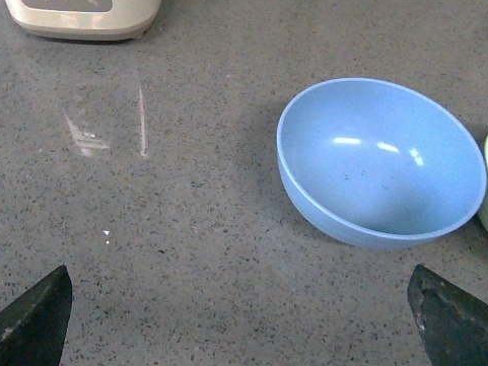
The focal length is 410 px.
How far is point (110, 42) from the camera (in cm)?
41.4
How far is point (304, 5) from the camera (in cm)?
46.2
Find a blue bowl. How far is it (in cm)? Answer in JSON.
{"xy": [381, 159], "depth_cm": 31.1}
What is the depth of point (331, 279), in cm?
27.0
